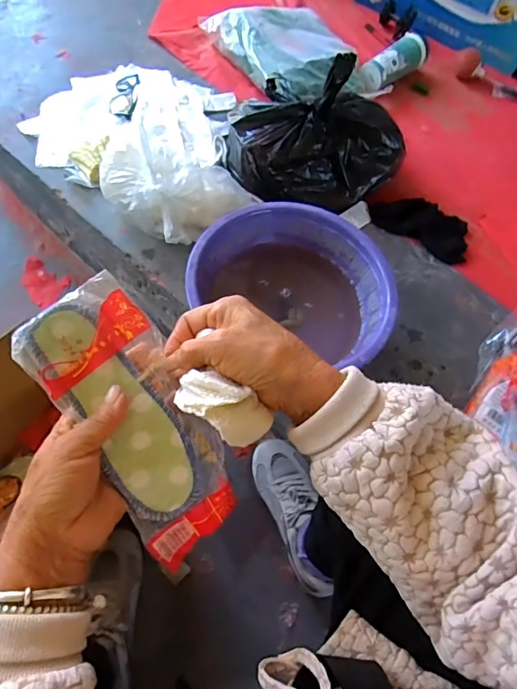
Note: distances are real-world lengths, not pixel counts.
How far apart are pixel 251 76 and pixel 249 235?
1.566 feet

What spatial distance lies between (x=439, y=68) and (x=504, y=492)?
3.780 ft

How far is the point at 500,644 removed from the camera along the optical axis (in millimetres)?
252

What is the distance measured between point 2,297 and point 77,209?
0.26m

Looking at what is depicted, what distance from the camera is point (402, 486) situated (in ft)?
0.91

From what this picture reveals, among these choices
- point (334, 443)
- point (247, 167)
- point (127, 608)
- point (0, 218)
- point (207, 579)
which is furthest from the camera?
point (0, 218)

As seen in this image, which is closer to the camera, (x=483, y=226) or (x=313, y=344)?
(x=313, y=344)

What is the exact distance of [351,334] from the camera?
2.278ft

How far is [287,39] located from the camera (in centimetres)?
98.8

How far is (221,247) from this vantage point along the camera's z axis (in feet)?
2.24

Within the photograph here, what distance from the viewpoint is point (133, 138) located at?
0.70 meters

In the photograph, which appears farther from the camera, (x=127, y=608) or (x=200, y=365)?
(x=127, y=608)

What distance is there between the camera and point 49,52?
97.5 cm

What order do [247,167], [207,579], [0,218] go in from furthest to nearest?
[0,218]
[247,167]
[207,579]

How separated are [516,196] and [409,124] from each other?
26.8 cm

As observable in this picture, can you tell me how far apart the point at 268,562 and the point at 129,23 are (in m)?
1.16

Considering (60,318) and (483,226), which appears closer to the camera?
(60,318)

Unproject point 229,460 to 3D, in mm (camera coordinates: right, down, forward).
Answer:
(-48, 196, 766)

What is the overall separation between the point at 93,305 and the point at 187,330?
0.223 ft

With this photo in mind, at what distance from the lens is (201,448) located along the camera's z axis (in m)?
0.34

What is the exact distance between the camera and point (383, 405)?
301 mm

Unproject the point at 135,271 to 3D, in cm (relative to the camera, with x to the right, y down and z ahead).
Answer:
(-21.0, -12.5, 77.4)

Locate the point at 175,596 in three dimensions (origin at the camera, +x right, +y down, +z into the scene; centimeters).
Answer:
(-12.6, 38.5, 69.6)
